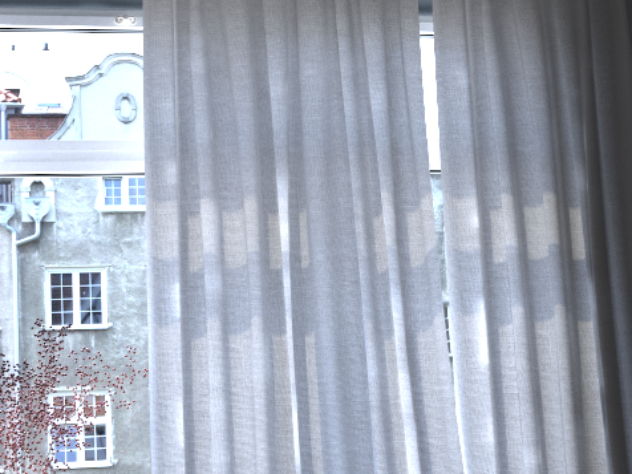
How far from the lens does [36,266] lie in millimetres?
3704

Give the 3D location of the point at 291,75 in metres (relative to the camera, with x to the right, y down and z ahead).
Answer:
(-0.07, -0.48, 3.50)

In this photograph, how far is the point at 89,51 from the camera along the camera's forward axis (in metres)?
3.85

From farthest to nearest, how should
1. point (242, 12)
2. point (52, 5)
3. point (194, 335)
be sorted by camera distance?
point (52, 5) > point (242, 12) > point (194, 335)

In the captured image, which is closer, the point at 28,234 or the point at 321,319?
the point at 321,319

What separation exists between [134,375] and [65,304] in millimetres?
435

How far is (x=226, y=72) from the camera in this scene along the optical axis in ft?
11.4

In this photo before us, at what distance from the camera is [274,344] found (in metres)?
3.34

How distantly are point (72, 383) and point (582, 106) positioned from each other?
1.81 metres

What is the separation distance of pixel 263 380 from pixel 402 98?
0.94 m

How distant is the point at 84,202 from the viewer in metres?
3.76

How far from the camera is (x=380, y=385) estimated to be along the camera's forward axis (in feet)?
11.1

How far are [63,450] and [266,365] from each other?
2.40 ft

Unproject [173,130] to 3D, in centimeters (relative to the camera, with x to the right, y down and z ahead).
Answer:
(-41, -31, 345)

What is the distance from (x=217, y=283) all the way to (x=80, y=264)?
1.85 feet

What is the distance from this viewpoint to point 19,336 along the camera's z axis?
3.66m

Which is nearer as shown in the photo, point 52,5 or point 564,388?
point 564,388

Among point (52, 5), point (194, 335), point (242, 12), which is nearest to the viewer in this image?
point (194, 335)

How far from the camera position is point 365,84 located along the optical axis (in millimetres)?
3529

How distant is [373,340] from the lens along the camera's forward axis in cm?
341

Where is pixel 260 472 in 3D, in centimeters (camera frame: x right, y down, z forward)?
(-15, 66, 332)

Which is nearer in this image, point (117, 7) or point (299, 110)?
point (299, 110)

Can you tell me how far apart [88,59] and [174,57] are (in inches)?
19.7
